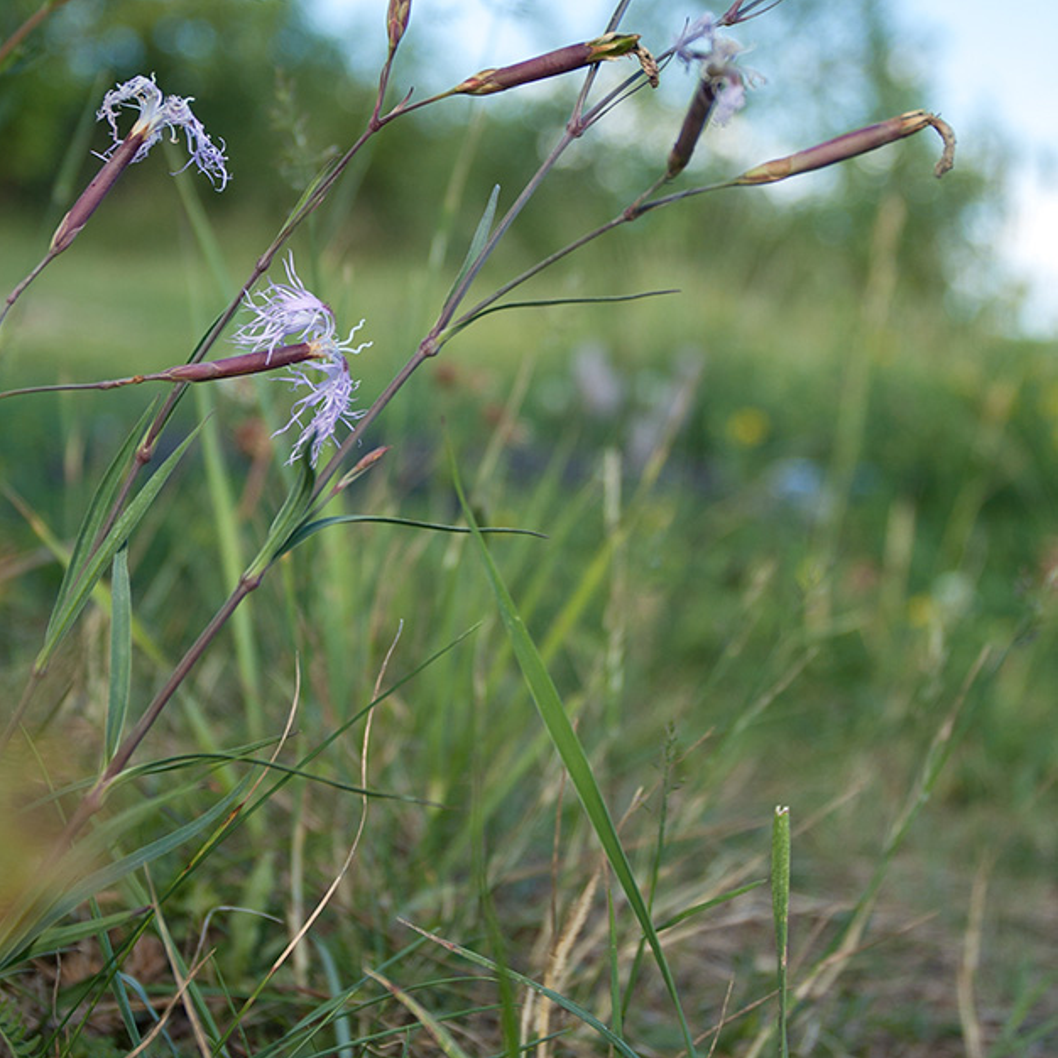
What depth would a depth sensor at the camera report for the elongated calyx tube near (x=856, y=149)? roughly 0.249 m
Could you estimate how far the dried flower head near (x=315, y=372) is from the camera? roughly 0.269 m
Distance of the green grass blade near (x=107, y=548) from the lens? roughly 0.247 m
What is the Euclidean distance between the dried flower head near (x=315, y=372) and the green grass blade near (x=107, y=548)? roughly 0.043 m
